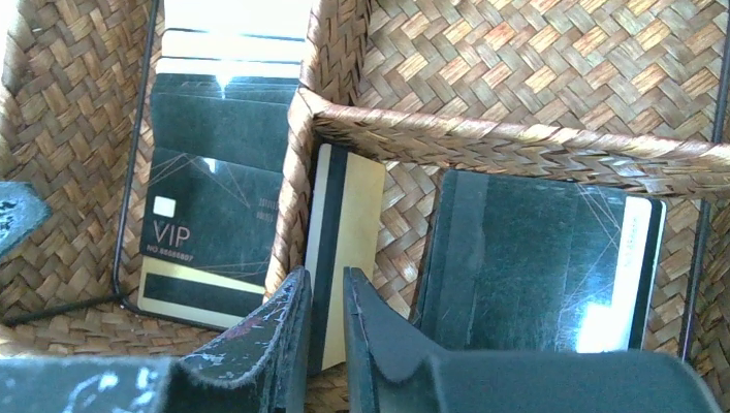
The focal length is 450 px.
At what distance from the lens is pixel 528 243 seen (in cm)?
19.1

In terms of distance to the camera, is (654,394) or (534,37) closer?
(654,394)

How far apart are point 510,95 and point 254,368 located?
172 millimetres

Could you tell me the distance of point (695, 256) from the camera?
188 millimetres

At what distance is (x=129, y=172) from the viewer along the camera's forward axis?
0.730 feet

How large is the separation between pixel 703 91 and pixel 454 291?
0.131 m

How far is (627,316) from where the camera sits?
185 millimetres

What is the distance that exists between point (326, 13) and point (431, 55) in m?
0.072

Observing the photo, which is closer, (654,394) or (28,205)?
(654,394)

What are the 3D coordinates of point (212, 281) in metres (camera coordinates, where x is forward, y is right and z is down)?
(0.213, -0.075, 0.037)

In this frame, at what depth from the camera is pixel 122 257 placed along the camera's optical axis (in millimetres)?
224

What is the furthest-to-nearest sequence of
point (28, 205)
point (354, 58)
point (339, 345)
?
point (354, 58), point (339, 345), point (28, 205)

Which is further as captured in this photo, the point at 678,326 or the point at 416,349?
the point at 678,326

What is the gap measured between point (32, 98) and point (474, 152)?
0.168 metres

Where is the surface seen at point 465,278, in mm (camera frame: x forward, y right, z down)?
(192, 42, 31)

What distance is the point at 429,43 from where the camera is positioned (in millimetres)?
206

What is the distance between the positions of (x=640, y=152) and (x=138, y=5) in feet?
0.736

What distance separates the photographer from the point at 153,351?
0.179m

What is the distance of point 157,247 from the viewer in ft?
0.712

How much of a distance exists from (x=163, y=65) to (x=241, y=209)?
0.083m

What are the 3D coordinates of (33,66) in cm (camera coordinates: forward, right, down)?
(16.2, -12.6, -5.3)

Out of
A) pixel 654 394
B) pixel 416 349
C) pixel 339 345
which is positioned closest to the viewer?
pixel 654 394

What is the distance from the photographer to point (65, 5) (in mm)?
173
